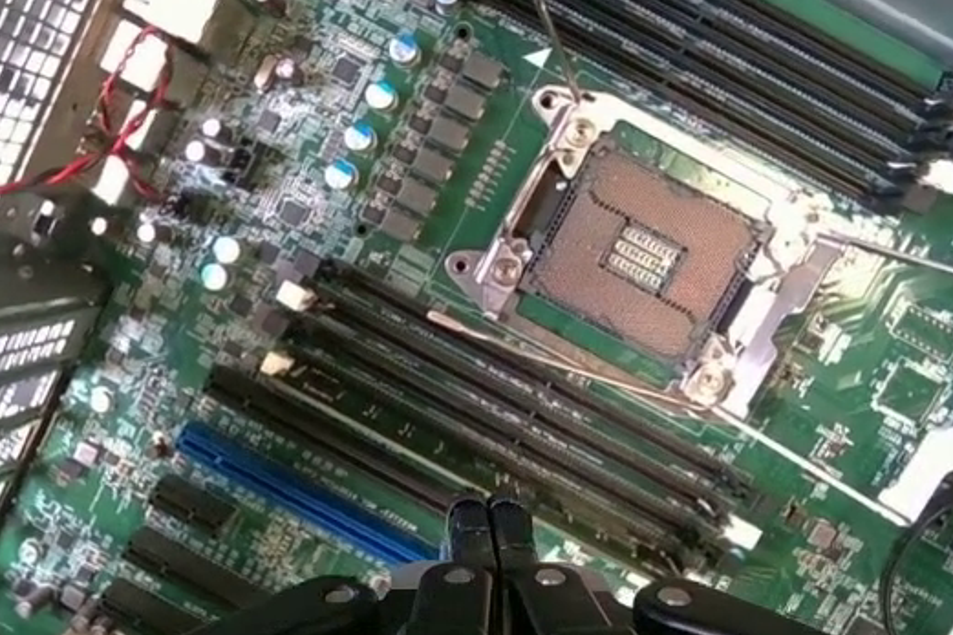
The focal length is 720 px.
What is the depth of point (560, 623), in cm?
9.5
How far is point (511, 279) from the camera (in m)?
0.21
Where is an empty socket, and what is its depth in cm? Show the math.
Location: (639, 251)
Edges: (560, 212), (730, 297)
Size in pixels = √((730 − 560)² + (297 − 212)²) = 190 px
Physical size ≈ 5.7 cm
Depth = focal length × physical size ÷ size in pixels = 720 × 5.7 ÷ 190 = 21.6 cm
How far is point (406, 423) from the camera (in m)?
0.22
